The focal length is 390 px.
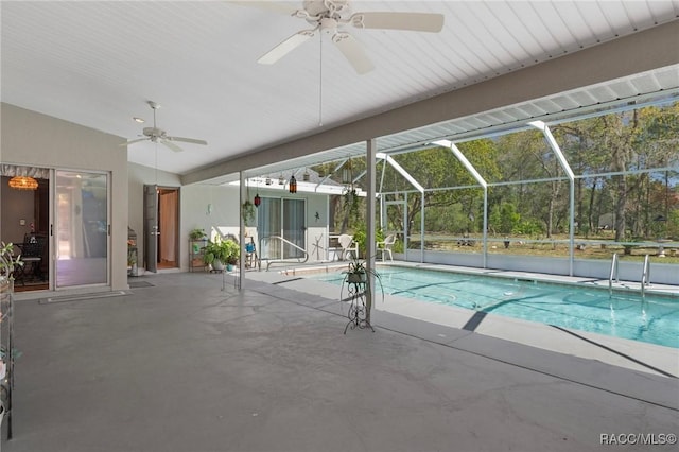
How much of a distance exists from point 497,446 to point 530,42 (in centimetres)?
298

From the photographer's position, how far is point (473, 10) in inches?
111

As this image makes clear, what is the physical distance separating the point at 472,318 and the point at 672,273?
19.3ft

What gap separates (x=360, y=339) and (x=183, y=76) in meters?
3.66

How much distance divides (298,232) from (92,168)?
648 centimetres

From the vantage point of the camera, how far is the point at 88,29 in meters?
3.75

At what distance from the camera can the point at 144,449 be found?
2236mm

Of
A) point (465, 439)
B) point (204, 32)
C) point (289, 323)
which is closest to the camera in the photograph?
point (465, 439)

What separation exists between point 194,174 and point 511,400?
9168 millimetres

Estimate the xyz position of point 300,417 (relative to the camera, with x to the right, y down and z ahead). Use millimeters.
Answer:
(-261, 1289, 2609)

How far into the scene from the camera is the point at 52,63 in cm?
465

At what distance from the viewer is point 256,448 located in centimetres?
225

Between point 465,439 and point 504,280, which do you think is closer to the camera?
point 465,439

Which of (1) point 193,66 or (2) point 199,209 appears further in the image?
(2) point 199,209

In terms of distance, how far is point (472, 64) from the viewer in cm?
358

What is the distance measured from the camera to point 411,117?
4617 mm

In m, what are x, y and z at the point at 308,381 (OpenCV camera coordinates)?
(-0.26, 1.28, 3.20)

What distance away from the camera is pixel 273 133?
20.6 ft

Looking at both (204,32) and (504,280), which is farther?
(504,280)

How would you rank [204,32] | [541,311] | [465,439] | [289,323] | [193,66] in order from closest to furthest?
1. [465,439]
2. [204,32]
3. [193,66]
4. [289,323]
5. [541,311]

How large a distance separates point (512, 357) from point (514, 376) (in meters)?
0.50

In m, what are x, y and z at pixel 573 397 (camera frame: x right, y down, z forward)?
(1.77, 1.29, 2.93)

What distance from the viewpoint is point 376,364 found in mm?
3604
